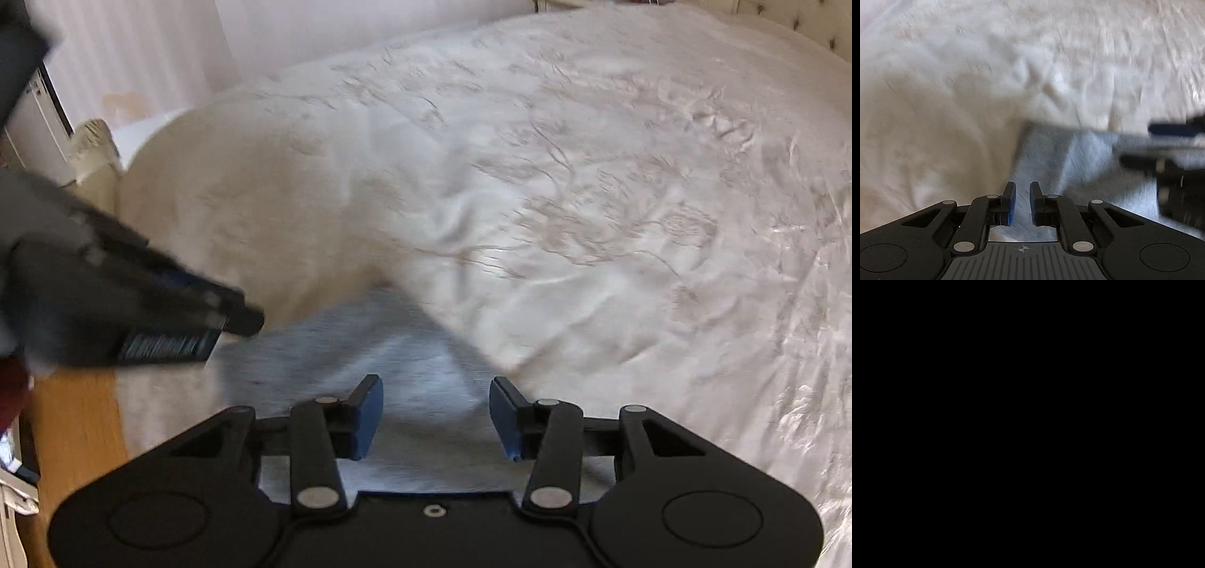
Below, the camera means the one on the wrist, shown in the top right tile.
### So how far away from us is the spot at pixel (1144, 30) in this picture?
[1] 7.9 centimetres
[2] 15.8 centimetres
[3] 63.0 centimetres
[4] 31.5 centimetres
4

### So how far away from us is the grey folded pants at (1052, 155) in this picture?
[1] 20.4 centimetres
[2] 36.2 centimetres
1

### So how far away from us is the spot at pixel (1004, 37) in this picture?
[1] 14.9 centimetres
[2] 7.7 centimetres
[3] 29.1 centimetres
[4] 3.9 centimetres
3

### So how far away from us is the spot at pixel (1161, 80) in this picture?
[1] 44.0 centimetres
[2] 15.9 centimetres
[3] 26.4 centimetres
3

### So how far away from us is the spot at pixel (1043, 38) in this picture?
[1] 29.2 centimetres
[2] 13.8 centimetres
1

